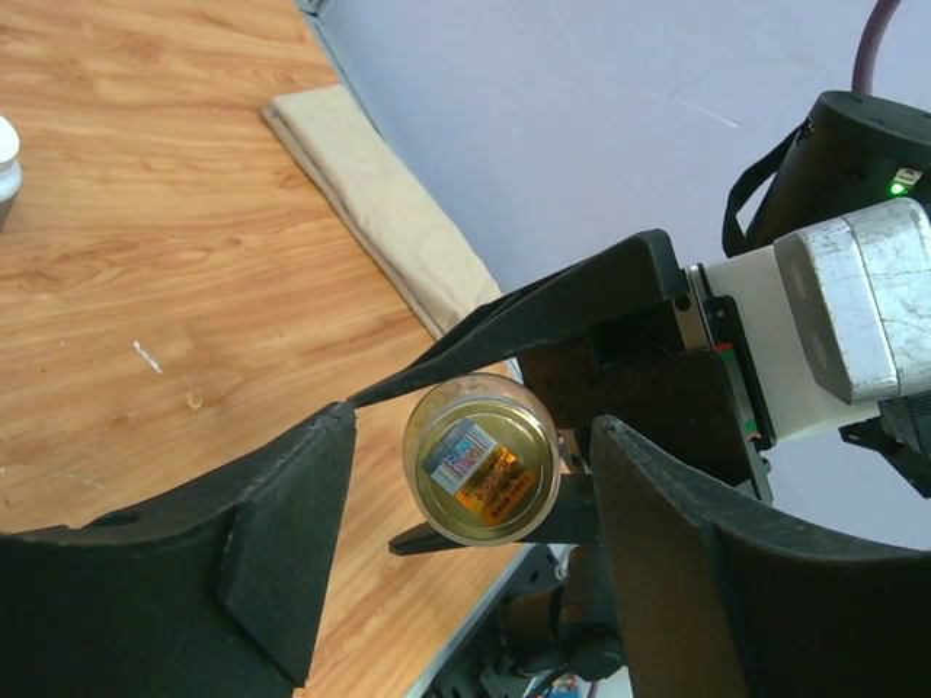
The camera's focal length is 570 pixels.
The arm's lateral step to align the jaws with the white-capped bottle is 24.7 centimeters left.
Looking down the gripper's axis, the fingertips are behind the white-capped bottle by 17.4 centimeters.
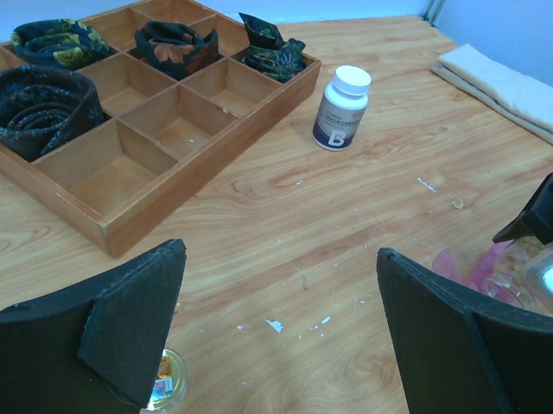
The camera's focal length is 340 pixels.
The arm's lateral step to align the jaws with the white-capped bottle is 6.2 centimeters right.
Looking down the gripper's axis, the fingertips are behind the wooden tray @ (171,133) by 22.2 centimeters.
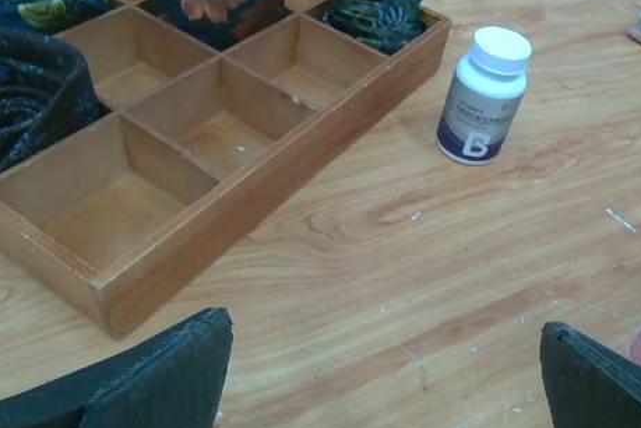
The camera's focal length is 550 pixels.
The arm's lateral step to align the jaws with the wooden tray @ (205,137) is 12.9 centimeters left.
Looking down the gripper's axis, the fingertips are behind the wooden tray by 22.1 centimeters.
